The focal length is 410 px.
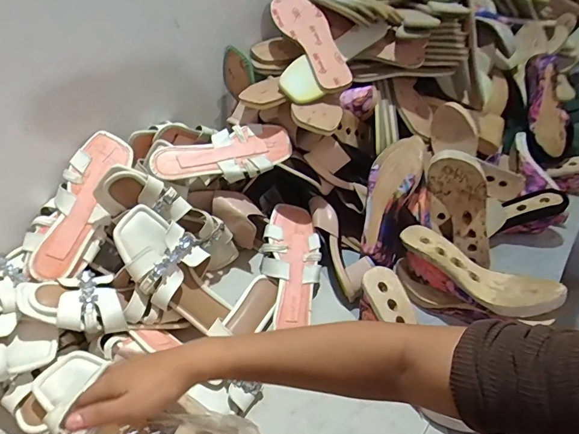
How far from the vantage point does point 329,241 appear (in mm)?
706

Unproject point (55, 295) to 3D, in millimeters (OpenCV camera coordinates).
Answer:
(-307, 103, 543)

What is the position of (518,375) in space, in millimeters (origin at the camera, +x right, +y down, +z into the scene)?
(153, 107, 277)

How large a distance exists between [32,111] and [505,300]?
2.298ft

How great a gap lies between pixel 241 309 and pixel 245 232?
4.92 inches

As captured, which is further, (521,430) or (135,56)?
(135,56)

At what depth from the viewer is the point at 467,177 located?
673mm

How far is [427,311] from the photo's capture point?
0.685 m

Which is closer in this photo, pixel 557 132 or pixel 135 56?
pixel 135 56

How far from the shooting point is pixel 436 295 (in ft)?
2.215

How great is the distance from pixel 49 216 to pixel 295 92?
1.429 ft

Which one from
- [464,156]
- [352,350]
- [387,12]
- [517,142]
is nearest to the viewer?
[352,350]

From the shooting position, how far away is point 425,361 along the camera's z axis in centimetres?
34.2

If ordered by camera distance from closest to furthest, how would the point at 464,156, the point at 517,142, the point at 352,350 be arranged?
the point at 352,350 → the point at 464,156 → the point at 517,142

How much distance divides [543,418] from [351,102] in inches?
23.79

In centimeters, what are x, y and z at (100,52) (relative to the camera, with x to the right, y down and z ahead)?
(-27.0, -23.5, 59.1)

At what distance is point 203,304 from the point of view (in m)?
0.618

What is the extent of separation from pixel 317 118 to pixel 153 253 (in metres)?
0.325

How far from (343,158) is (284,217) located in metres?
0.144

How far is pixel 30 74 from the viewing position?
53.4 cm

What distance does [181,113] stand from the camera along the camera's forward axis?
0.743 meters

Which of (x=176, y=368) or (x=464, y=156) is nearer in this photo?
(x=176, y=368)

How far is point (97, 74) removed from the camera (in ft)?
1.974
